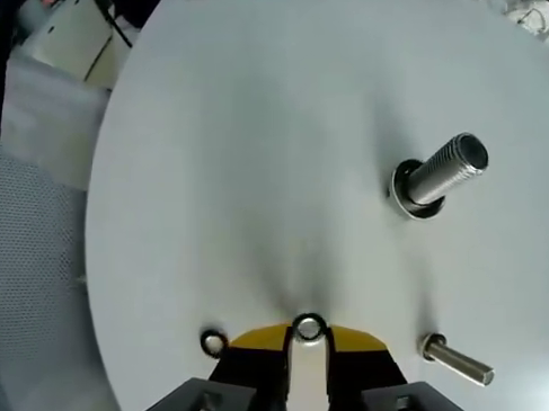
more distant: the small bolt at [458, 359] or the white table at [269, 151]: The white table
larger camera distance point [419, 231] or point [426, 173]: Point [419, 231]
the washer at [309, 327] observed depth: 5 in
